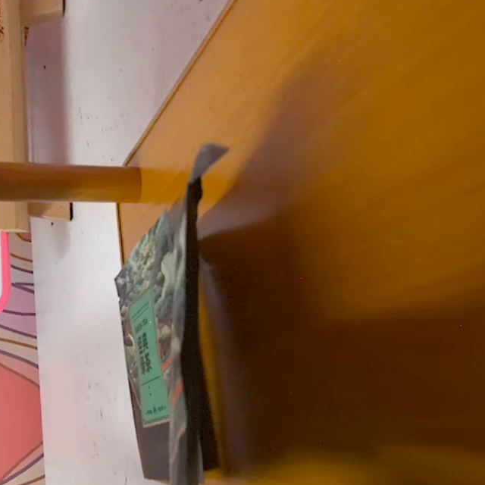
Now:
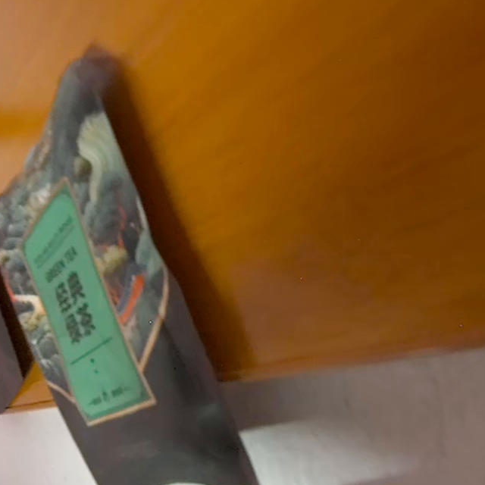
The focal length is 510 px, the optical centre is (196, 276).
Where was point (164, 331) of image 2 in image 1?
moved
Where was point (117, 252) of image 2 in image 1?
moved
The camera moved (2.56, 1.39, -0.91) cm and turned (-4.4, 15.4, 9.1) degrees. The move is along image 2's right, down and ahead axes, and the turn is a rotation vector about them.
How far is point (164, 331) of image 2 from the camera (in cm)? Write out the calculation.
Same point in image 1: it moved, so can't triangulate
Estimated depth ≈ 10.4 cm
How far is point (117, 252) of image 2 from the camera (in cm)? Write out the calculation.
Same point in image 1: it moved, so can't triangulate
Estimated depth ≈ 11.0 cm
